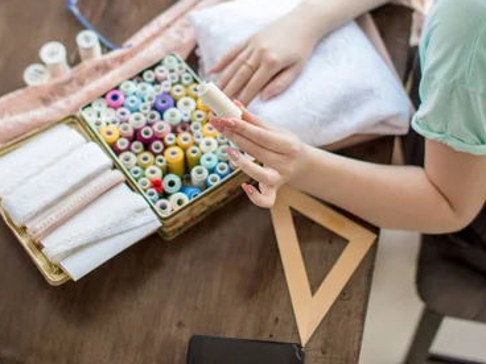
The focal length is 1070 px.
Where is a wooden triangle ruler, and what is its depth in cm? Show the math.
Position in the image: (296, 264)
Edges: (307, 343), (309, 195)
Apparent size = sqrt((309 - 307)^2 + (343 - 195)^2) = 148 px
Real size ≈ 22.8 cm
Distance = focal length * real size / apparent size = 1070 * 22.8 / 148 = 164.8 cm
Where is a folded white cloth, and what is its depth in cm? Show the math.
Position in the image: (325, 78)
Edges: (201, 9), (407, 128)
Apparent size = sqrt((407 - 201)^2 + (128 - 9)^2) = 238 px
Real size ≈ 38.8 cm
Distance = focal length * real size / apparent size = 1070 * 38.8 / 238 = 174.4 cm
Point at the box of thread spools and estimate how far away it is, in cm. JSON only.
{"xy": [134, 152], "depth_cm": 170.7}
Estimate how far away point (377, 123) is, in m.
1.745
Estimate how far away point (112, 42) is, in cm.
189.6
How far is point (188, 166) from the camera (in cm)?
171.1
